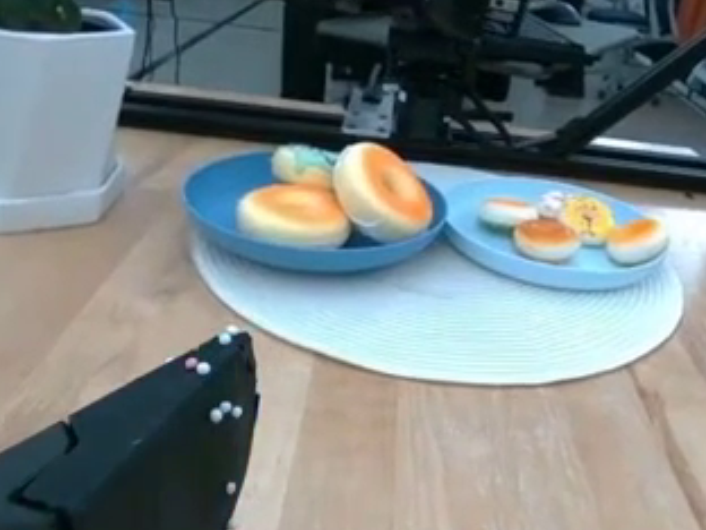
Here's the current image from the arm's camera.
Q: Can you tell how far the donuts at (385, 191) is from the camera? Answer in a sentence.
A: The distance between the lens and the donuts at (385, 191) is 52.6 centimetres.
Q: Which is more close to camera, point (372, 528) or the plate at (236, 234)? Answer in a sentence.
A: Comparing point (372, 528) and the plate at (236, 234), the smaller distance from the camera belongs to point (372, 528).
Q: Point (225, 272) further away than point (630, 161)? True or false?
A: false
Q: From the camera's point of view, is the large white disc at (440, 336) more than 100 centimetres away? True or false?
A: false
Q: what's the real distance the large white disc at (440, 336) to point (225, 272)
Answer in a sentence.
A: The Euclidean distance from the large white disc at (440, 336) to point (225, 272) measures 15.2 centimetres.
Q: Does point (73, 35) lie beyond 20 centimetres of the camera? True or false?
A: true
